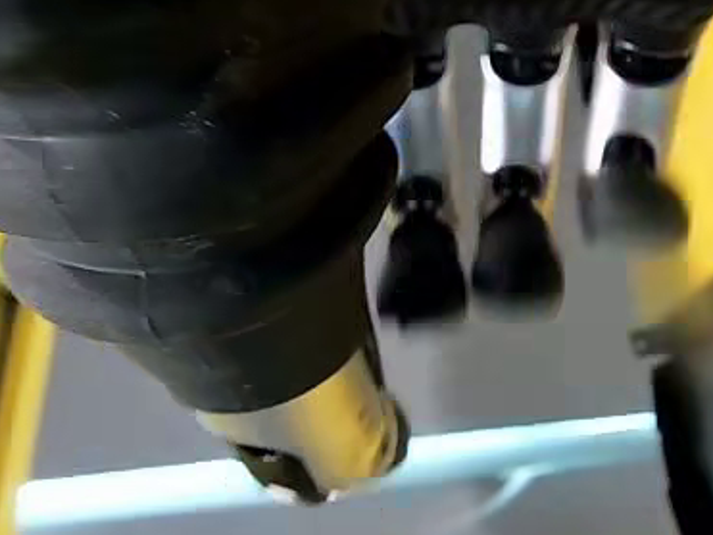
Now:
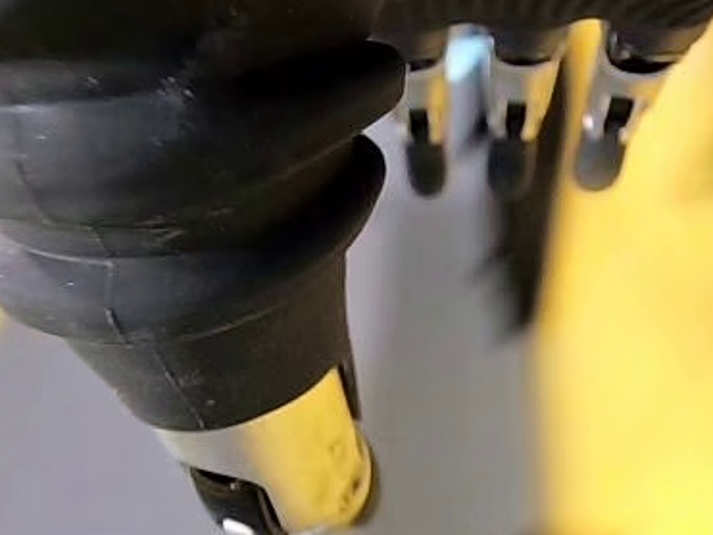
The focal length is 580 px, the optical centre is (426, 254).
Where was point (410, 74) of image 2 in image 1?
on the gripper
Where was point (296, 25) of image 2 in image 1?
on the gripper
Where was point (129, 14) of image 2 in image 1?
on the gripper
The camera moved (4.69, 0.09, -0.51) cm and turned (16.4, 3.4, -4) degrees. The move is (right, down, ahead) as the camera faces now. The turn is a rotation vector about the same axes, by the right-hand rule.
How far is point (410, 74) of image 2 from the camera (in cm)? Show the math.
Same point in image 1: it moves with the camera, so can't triangulate
Depth by eye ≈ 15.1 cm
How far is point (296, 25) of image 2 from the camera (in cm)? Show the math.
Same point in image 1: it moves with the camera, so can't triangulate
Depth by eye ≈ 5.7 cm
